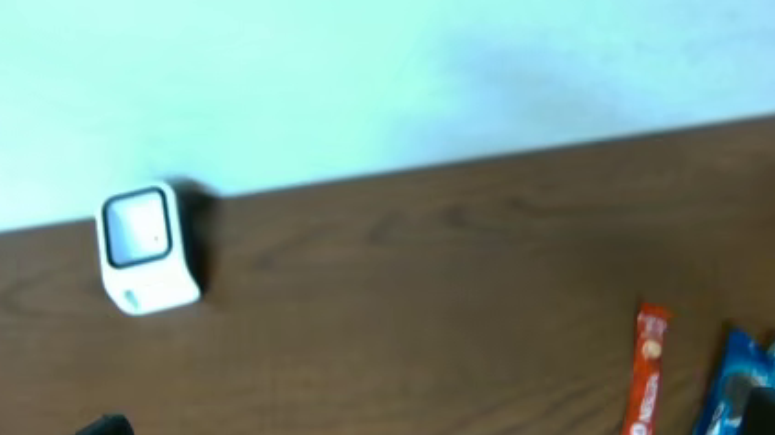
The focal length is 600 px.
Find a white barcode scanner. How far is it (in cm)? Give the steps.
Pixel: (147, 276)
Edge pixels: (129, 191), (159, 311)
Apparent span = √((159 - 129)² + (311 - 191)²) = 124 px
True span ≈ 13.4 cm
Depth = focal length · true span / apparent span = 600 · 13.4 / 124 = 64.8 cm
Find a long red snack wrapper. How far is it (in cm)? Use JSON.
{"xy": [654, 316], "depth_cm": 59.7}
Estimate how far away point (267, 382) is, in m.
0.610
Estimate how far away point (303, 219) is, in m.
0.717
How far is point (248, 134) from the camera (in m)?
0.664
